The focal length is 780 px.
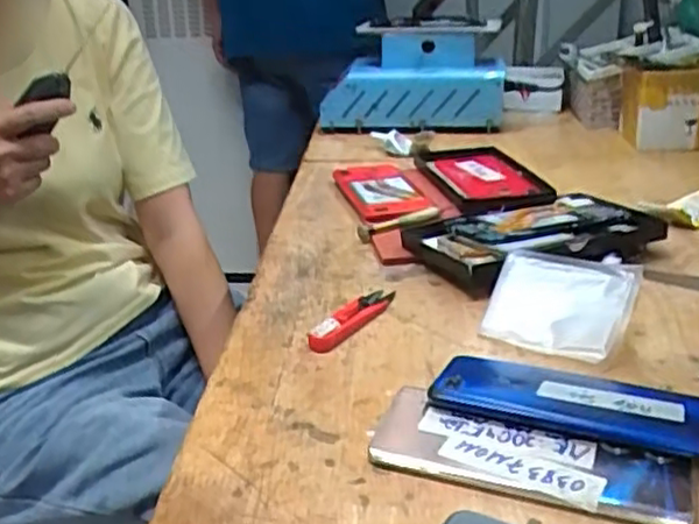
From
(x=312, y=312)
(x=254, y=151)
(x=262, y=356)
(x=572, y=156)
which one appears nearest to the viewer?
(x=262, y=356)

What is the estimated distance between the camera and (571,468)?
0.40 meters

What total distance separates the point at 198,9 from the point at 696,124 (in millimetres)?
1184

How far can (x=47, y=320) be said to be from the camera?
73.2 centimetres

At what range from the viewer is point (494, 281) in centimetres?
57.6

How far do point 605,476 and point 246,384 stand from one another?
21.6cm

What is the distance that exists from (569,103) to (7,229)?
68.6cm

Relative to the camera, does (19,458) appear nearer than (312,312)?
No

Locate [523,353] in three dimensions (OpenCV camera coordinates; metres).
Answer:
(0.113, 0.060, 0.514)

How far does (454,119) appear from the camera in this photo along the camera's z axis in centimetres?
98.5

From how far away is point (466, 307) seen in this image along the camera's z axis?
0.58 metres

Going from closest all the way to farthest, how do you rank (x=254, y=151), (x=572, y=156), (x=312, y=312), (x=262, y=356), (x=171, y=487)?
1. (x=171, y=487)
2. (x=262, y=356)
3. (x=312, y=312)
4. (x=572, y=156)
5. (x=254, y=151)

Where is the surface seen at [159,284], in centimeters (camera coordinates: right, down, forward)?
(-21.0, 2.5, 84.6)

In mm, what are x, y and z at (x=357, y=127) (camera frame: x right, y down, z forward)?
(10, -173, 999)

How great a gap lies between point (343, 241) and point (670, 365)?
0.30 m

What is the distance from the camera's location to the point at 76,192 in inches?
29.23

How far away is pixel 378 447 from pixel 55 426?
0.40m

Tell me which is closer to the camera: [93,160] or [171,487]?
[171,487]

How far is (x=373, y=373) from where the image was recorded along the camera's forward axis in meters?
0.50

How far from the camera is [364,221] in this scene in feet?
2.37

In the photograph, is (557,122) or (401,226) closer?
(401,226)

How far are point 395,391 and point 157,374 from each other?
41.1 centimetres

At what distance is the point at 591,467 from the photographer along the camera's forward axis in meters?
0.41
